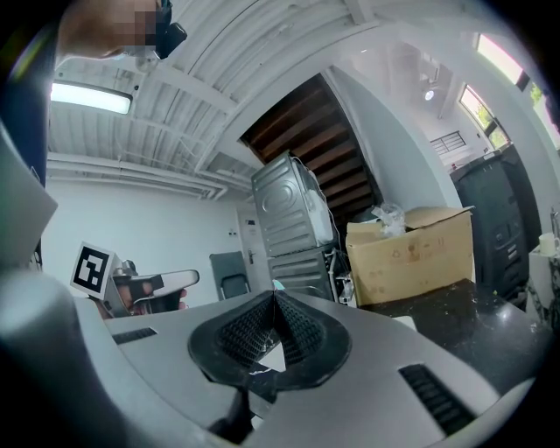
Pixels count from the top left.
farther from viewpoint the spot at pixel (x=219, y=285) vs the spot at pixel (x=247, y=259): the spot at pixel (x=247, y=259)
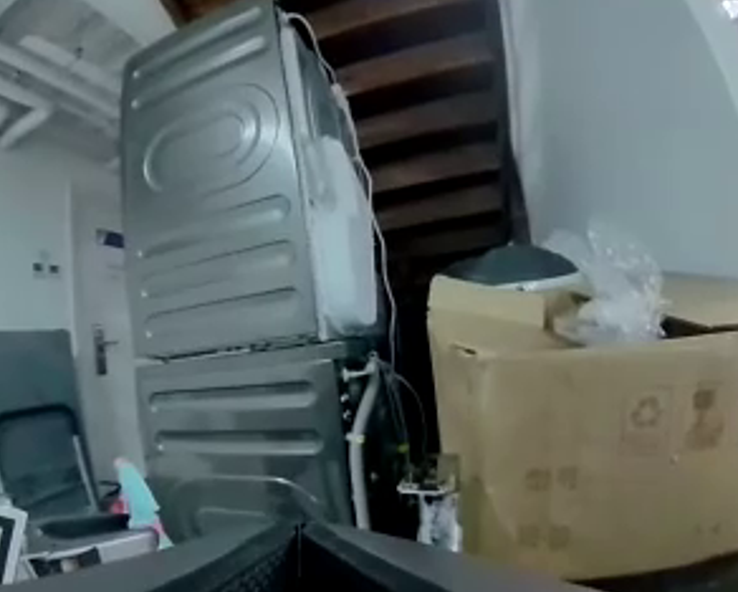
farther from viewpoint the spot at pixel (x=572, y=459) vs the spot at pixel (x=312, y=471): the spot at pixel (x=312, y=471)
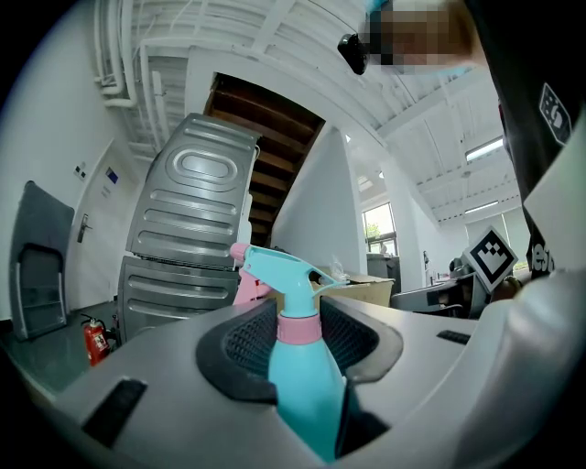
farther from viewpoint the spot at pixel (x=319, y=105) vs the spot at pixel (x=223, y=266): the spot at pixel (x=319, y=105)
